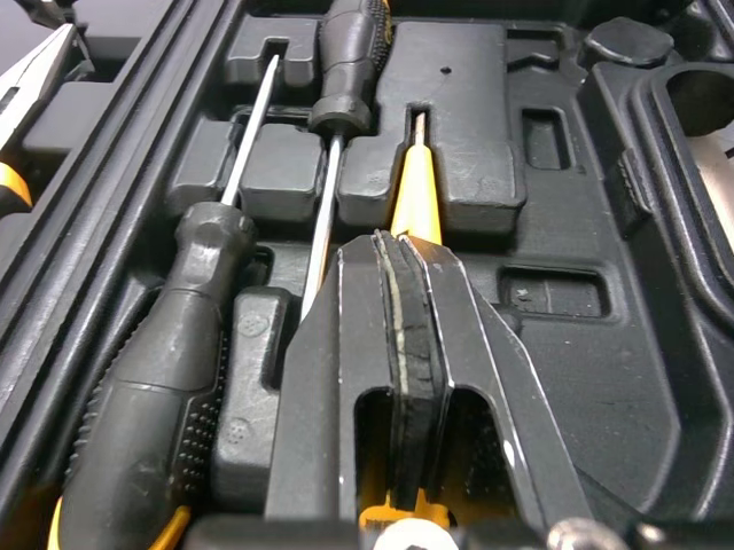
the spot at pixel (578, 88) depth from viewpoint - 15.3 cm
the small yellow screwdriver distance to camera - 11.6 cm
